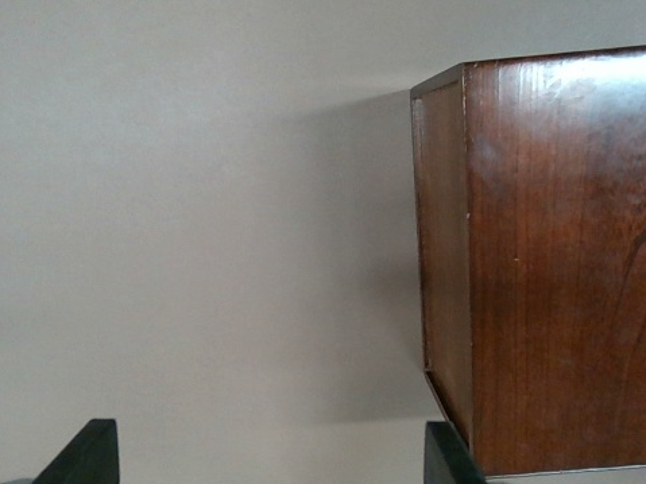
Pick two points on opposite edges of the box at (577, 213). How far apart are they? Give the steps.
True size ~ 33.9 cm
Edge pixels: (569, 53), (590, 467)
Size in pixels = sqrt((590 - 569)**2 + (467 - 53)**2) = 415 px
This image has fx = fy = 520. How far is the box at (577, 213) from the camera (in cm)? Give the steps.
Depth = focal length * true size / size in pixels = 520 * 33.9 / 415 = 42.5 cm
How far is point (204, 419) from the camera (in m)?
0.675
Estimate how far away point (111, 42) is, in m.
0.583
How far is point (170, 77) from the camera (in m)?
0.589
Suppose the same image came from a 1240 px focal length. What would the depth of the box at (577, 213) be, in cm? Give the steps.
Depth = focal length * true size / size in pixels = 1240 * 33.9 / 415 = 101.3 cm
